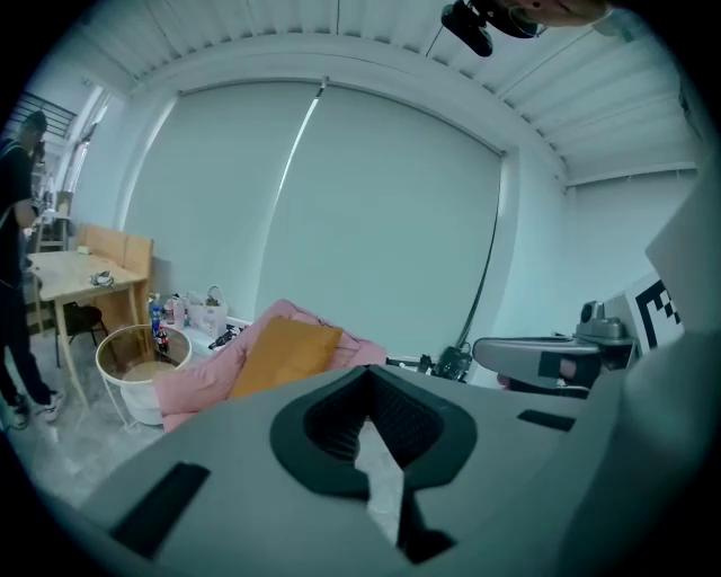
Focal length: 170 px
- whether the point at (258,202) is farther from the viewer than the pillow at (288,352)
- Yes
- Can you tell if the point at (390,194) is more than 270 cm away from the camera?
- No
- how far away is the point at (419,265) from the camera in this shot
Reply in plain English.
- 122.3 cm or so.
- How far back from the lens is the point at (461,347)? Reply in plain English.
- Estimated at 143.1 cm.
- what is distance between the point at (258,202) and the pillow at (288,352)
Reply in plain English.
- Around 105.6 cm, point to point.
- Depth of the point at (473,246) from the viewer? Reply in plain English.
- About 128.3 cm from the camera.
